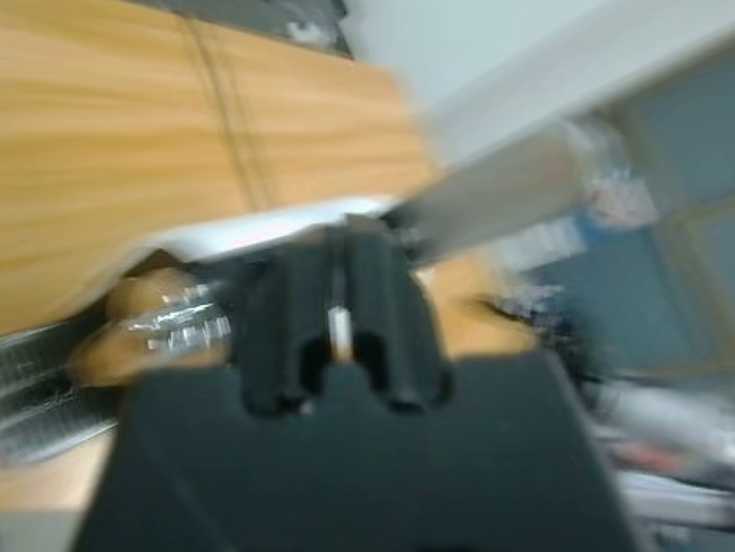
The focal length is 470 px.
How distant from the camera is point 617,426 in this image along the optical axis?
0.489 meters

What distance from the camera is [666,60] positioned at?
1959 millimetres

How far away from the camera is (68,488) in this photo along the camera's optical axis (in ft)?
1.030

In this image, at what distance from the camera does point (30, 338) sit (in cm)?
30.1

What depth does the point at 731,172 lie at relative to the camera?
2063 millimetres

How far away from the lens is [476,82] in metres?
2.333

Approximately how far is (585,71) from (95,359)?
7.762 feet

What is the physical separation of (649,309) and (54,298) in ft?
8.366

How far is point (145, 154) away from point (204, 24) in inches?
9.52

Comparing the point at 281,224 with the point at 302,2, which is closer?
the point at 281,224

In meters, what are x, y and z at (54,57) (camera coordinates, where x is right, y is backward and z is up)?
(-0.288, -0.402, 0.201)

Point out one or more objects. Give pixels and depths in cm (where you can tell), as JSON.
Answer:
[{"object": "silver lever", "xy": [508, 181]}, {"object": "drip grate", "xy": [22, 395], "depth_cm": 28.8}]

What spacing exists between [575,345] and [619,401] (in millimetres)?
76

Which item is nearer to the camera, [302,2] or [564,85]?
[564,85]

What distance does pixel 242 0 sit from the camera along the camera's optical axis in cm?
199.6

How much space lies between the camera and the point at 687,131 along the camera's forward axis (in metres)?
2.108

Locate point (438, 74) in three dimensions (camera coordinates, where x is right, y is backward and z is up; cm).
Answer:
(36.4, -240.8, 103.2)

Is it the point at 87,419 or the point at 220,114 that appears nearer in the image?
the point at 87,419
